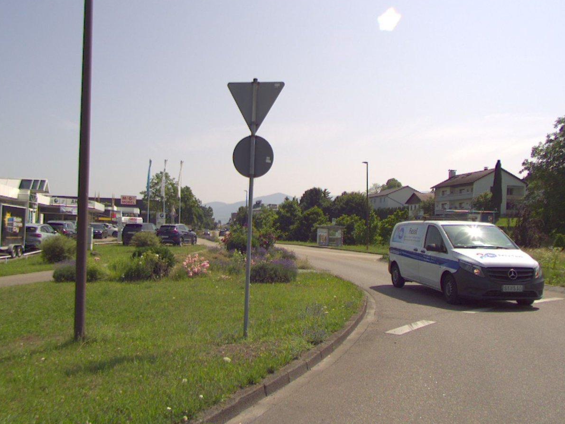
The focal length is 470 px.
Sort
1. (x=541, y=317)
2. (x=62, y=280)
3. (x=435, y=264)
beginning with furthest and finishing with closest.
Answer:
(x=62, y=280) > (x=435, y=264) > (x=541, y=317)

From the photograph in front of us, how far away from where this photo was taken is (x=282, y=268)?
13.7m

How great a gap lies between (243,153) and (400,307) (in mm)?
5034

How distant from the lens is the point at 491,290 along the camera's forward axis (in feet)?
33.9

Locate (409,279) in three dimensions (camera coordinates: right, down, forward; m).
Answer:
(3.57, 1.86, 13.85)

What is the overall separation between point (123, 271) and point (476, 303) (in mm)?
9198

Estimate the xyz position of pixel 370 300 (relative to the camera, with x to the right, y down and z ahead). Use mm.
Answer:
(1977, 1944, 10948)

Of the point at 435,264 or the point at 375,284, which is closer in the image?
the point at 435,264

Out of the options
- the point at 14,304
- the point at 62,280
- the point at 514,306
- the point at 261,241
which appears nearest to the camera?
the point at 14,304

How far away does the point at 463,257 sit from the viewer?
1066 centimetres

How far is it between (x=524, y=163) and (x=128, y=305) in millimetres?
67719

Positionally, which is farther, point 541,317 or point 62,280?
point 62,280

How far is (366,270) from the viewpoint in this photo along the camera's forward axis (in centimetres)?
1915

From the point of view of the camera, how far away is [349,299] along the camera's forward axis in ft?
31.0

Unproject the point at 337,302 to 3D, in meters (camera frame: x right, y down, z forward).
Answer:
(1.02, 1.67, 9.13)

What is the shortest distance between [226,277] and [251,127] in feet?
24.6

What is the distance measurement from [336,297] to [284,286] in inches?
127

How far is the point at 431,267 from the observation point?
1197 centimetres

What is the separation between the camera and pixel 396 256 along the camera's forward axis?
1418 cm

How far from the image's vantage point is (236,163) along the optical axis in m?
6.84

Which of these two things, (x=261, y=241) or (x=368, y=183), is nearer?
(x=261, y=241)

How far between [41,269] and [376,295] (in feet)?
39.0

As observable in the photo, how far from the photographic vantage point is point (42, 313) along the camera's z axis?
8.57 m
